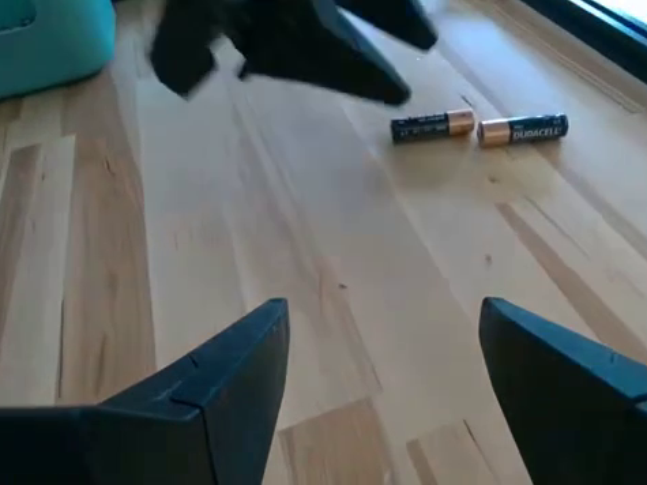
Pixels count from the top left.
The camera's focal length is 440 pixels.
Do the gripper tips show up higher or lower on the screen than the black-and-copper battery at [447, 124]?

The gripper tips are lower in the photo.

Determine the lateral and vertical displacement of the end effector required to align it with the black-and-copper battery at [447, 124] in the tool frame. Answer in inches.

The gripper should go 1.8 inches right and 1.1 inches up.

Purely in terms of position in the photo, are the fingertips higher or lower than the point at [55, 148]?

The fingertips are lower in the photo.

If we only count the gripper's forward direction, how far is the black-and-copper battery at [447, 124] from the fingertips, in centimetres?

I'd say 17.0 centimetres.

